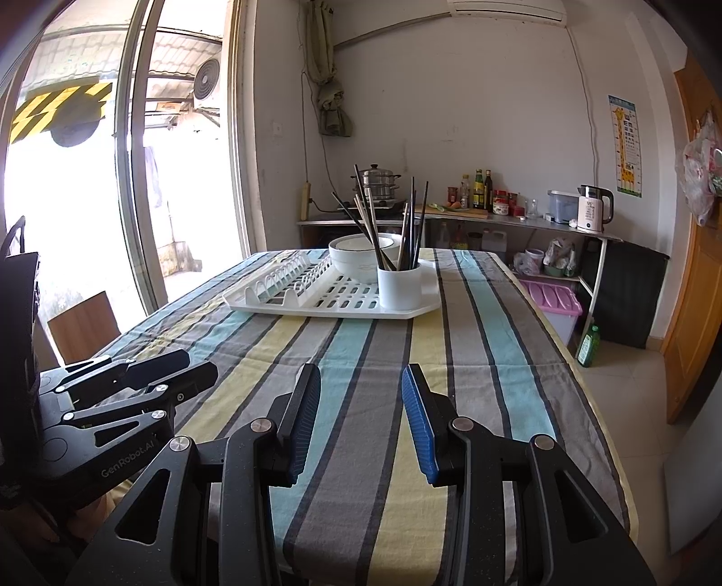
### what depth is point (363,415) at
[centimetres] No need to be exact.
24 centimetres.

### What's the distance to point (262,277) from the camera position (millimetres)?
606 millimetres.

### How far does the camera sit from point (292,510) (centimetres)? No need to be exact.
15 centimetres.

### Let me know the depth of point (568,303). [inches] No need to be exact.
47 inches.

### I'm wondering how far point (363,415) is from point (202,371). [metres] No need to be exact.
0.15 metres.

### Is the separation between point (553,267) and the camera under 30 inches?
No.

